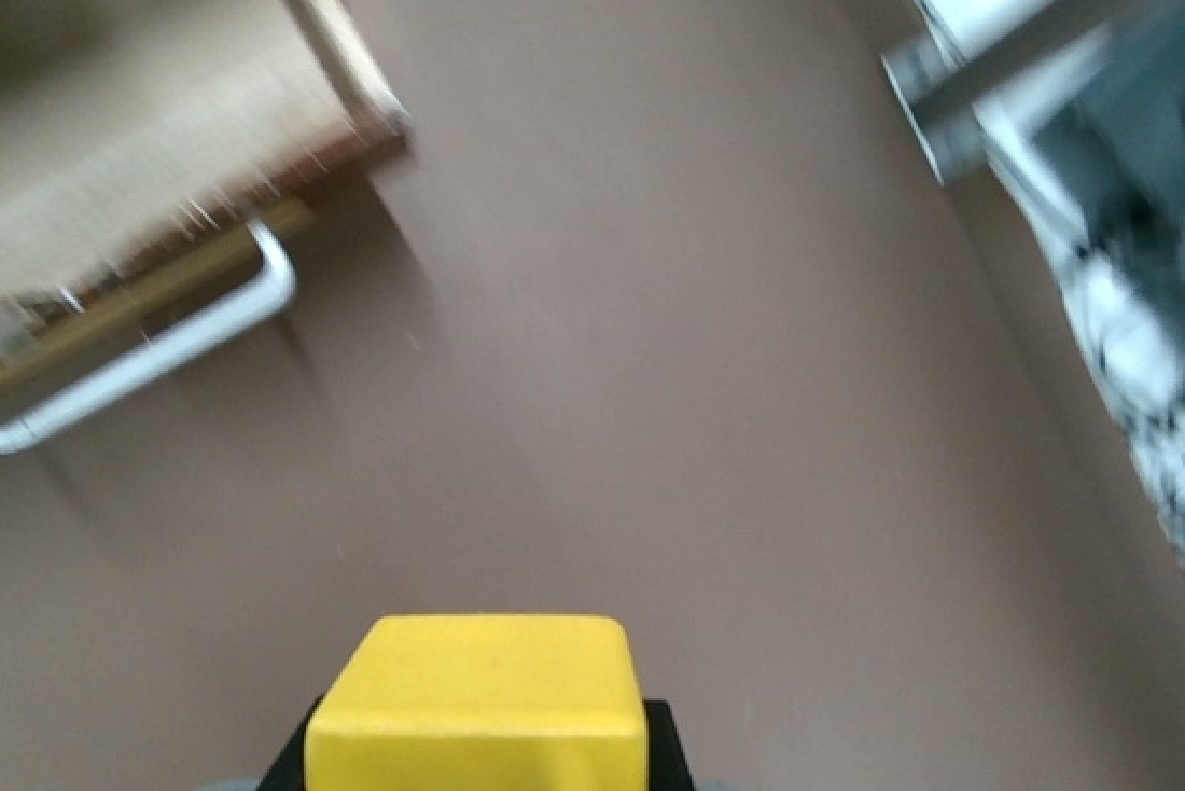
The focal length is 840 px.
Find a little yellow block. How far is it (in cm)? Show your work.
Pixel: (477, 751)
Edges: (307, 784), (645, 784)
Apparent span = 645 - 307 = 338 px
Physical span: about 5.1 cm
Distance = focal length * physical span / apparent span = 840 * 5.1 / 338 = 12.7 cm
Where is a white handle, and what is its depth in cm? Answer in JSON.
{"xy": [253, 302], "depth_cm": 39.0}
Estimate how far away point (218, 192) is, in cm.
34.8
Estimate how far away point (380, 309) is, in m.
0.543
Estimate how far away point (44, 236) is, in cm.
40.2
